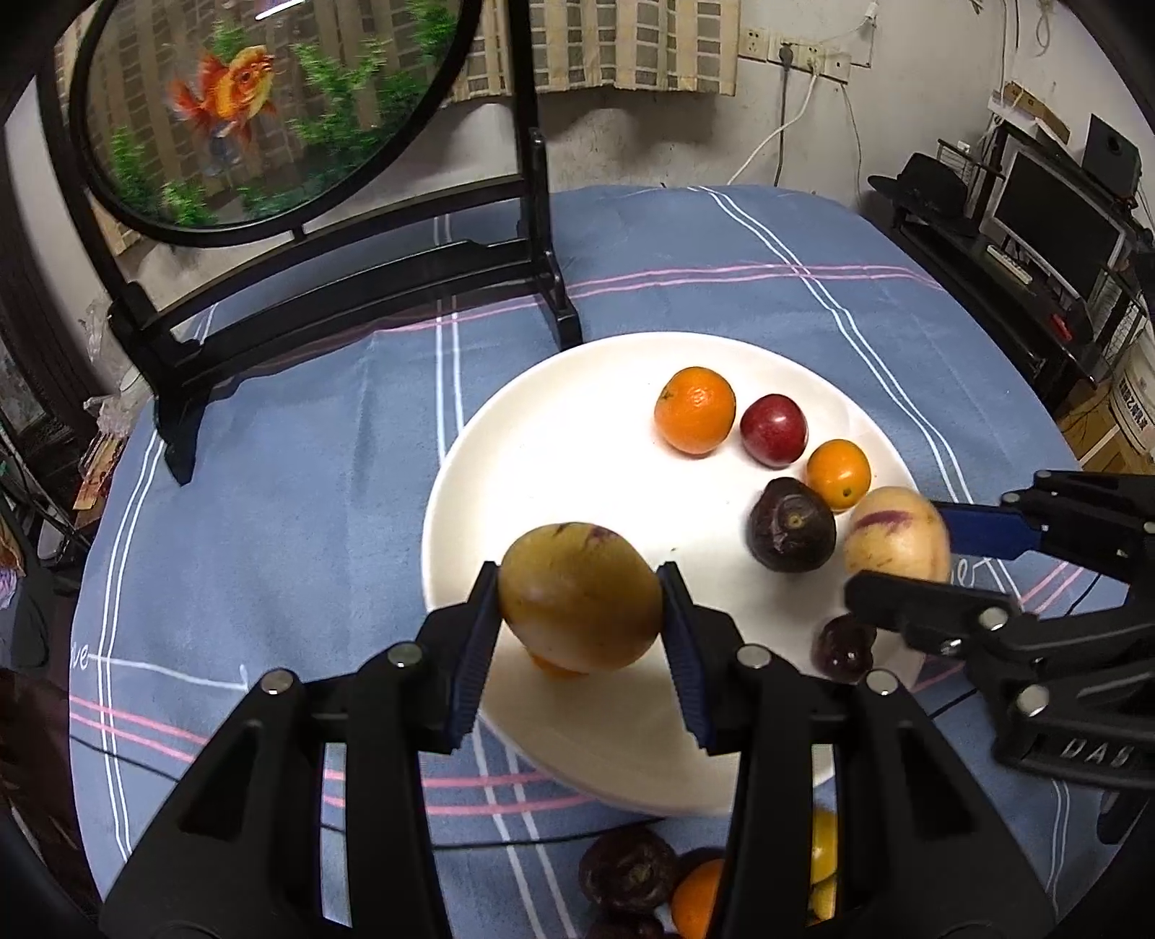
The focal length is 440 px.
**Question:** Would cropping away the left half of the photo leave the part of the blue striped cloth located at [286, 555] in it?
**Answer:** no

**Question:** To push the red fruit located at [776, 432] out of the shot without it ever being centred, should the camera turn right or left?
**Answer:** left

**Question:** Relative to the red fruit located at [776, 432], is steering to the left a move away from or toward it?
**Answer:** away from

